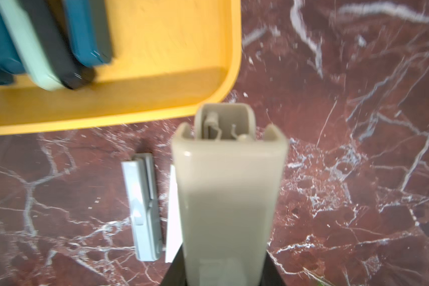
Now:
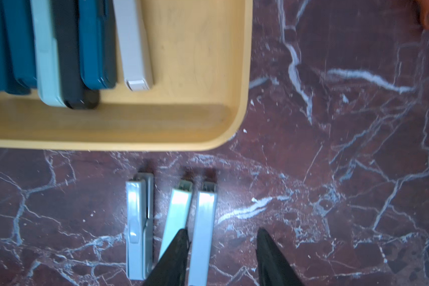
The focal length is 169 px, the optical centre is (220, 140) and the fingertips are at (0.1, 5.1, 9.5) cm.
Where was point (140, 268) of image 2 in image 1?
[150, 249]
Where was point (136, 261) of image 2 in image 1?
[144, 242]
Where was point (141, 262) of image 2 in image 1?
[150, 244]
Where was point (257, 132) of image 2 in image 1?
[259, 95]
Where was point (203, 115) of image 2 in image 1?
[196, 81]
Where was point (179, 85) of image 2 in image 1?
[166, 51]
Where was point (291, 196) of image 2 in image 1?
[303, 163]
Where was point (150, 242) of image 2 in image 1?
[157, 224]
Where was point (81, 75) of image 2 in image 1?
[71, 50]
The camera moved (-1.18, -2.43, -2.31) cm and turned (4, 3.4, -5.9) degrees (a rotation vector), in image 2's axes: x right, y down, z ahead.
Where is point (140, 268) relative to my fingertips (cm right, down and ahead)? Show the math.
In image 1: (150, 249)
Lens distortion: small
Without the rotation = (150, 249) rotated by (-4, -3.4, 5.9) degrees = (122, 261)
Parallax in x = 122 - 140 = -18 px
Pixels from centre = 122 - 220 = -98 px
Depth = (focal length · move right - pixels from centre · move ahead) / parallax = (169 · (-1.18) - (-98) · (-2.31)) / (-18) = (-199.42 - 226.38) / (-18) = -425.8 / (-18) = 23.7 cm
Right of the camera ≈ -11.1 cm
Down from the camera ≈ 16.7 cm
Offset = (right, down, depth) - fingertips = (-11.1, 16.7, 23.7) - (0.1, 5.1, 9.5) = (-11.2, 11.6, 14.2) cm
If I closed now, would that point be between the fingertips? no
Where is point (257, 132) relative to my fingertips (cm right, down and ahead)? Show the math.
In image 1: (259, 95)
Lens distortion: small, but non-square pixels can throw off triangulation
Estimated depth ≈ 25.4 cm
Right of the camera = (x - centre x) · depth / focal length = (257 - 220) · 25.4 / 169 = 5.6 cm
Down from the camera = (y - centre y) · depth / focal length = (132 - 140) · 25.4 / 169 = -1.2 cm
Offset = (right, down, depth) - fingertips = (5.6, -1.2, 25.4) - (0.1, 5.1, 9.5) = (5.5, -6.3, 15.9) cm
If I closed now, would that point be between the fingertips? no
